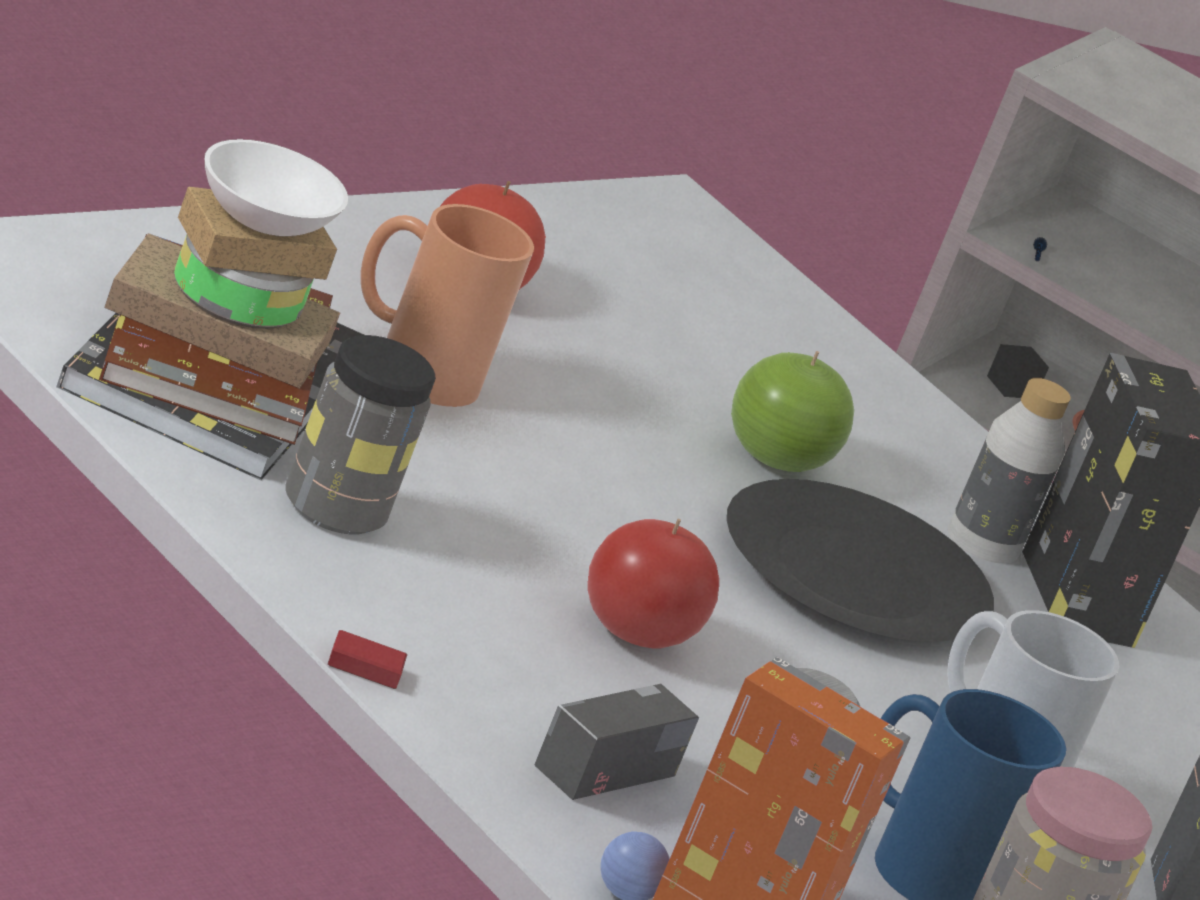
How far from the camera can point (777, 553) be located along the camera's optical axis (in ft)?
10.99

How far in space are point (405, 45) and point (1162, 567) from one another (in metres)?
2.66

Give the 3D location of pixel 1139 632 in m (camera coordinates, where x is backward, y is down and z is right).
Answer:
(-3.409, 0.120, 0.355)

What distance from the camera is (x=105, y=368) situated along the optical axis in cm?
321.5

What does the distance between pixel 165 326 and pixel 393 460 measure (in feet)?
0.64

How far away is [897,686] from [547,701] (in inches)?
10.69

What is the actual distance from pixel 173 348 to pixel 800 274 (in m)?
0.64

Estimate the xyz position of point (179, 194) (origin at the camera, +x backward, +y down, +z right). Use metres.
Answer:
(-5.405, -0.266, -0.438)

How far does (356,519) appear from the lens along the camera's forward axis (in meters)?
3.18

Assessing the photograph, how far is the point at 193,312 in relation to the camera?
3257mm

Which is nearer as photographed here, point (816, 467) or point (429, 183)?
point (816, 467)

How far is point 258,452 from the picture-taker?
3208 millimetres

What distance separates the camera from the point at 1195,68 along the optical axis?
669.5 centimetres

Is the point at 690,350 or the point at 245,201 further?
the point at 690,350

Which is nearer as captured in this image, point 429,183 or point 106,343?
point 106,343

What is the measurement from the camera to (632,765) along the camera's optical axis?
3.04m

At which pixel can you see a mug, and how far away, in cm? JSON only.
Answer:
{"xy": [961, 790], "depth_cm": 300.9}

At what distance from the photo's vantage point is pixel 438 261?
333.9cm
